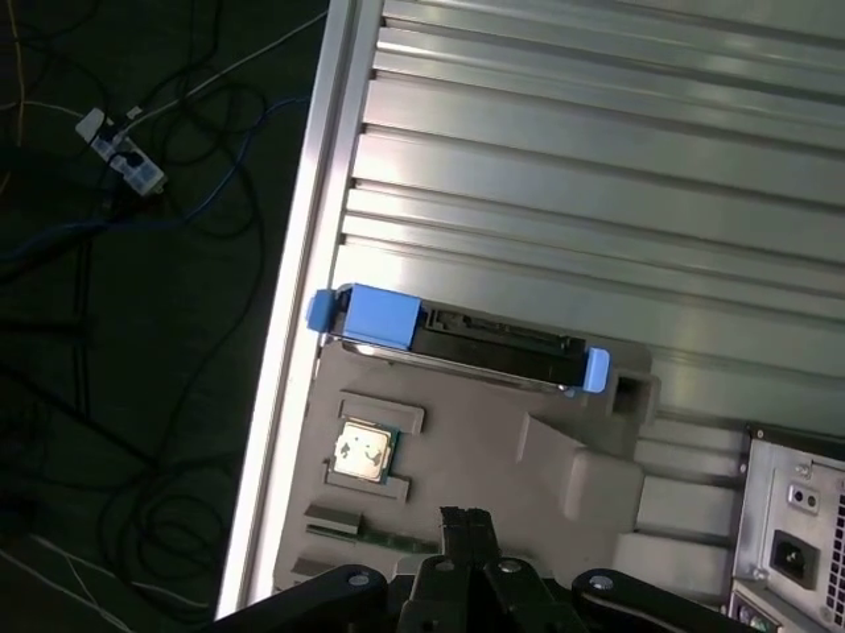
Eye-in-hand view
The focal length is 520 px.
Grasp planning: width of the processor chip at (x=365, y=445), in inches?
1.4 inches.
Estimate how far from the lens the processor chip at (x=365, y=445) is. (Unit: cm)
33.3 centimetres.
